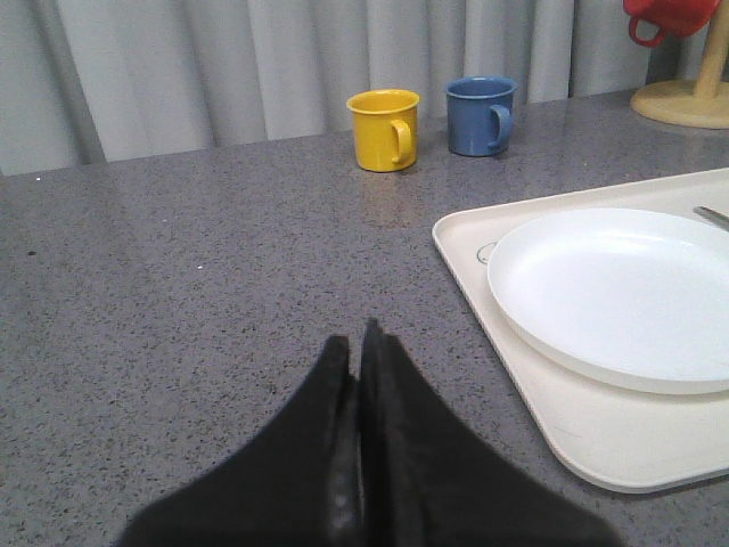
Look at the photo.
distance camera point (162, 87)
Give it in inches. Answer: I'd say 26.1in.
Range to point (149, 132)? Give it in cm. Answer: Looks like 68.7cm.
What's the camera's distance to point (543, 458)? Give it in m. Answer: It's about 0.278m away.
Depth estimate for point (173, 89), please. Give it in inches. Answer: Roughly 26.2in.
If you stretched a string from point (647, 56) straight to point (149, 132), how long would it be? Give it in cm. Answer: I get 65.1cm.
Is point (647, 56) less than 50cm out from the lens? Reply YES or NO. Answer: NO.
